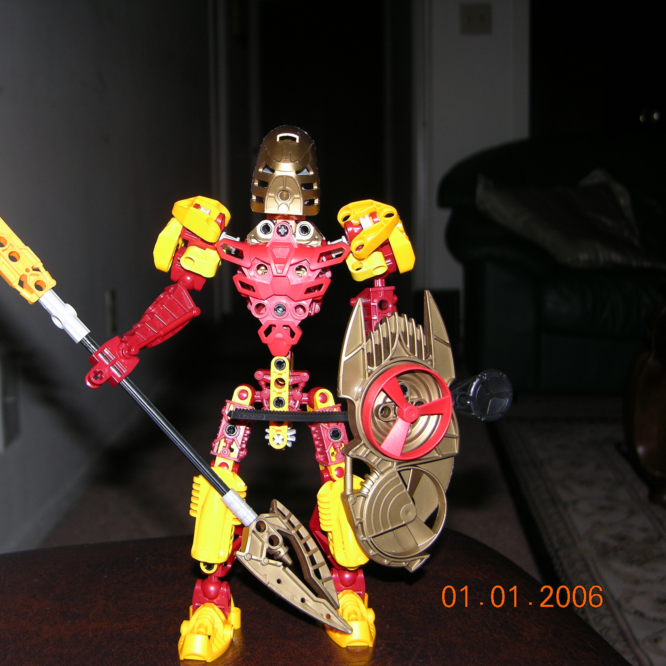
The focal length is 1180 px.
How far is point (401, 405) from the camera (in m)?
0.473
